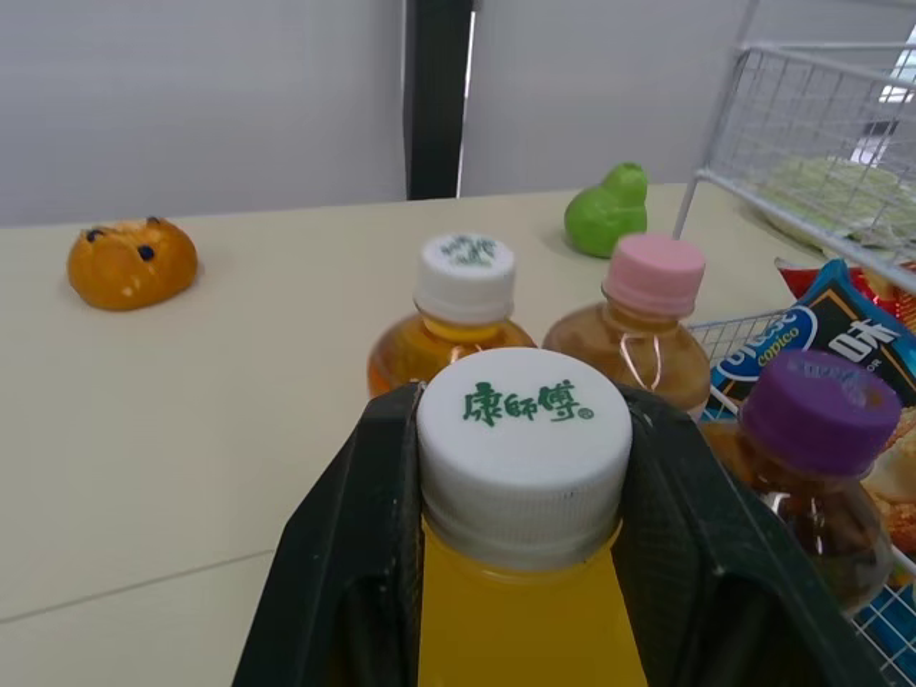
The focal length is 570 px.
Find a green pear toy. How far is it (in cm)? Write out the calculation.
Pixel: (606, 213)
Edges: (569, 241), (646, 188)
Span in the image = sqrt((646 - 569)^2 + (241 - 188)^2) = 93 px
Actual span ≈ 8.0 cm
Depth = focal length * actual span / span in the image = 570 * 8.0 / 93 = 49.0 cm
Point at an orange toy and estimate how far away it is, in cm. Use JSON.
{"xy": [129, 265], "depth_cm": 39.0}
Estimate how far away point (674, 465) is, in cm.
6.9
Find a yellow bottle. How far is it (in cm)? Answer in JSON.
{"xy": [525, 432], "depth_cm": 7.8}
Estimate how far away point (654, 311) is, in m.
0.180
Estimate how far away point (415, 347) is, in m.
0.175
